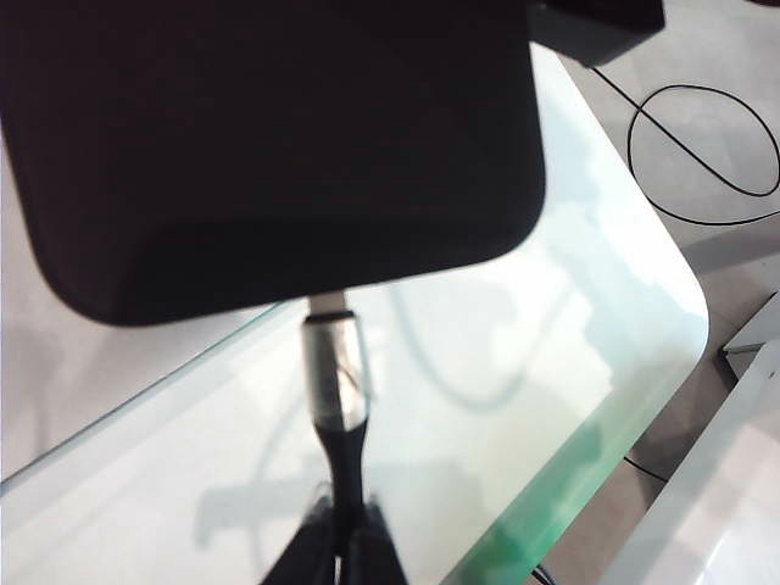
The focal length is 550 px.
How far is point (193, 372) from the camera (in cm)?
24.2
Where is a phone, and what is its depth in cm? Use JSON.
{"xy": [269, 146], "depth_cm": 7.6}
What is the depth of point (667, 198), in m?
1.41
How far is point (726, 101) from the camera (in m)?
1.64
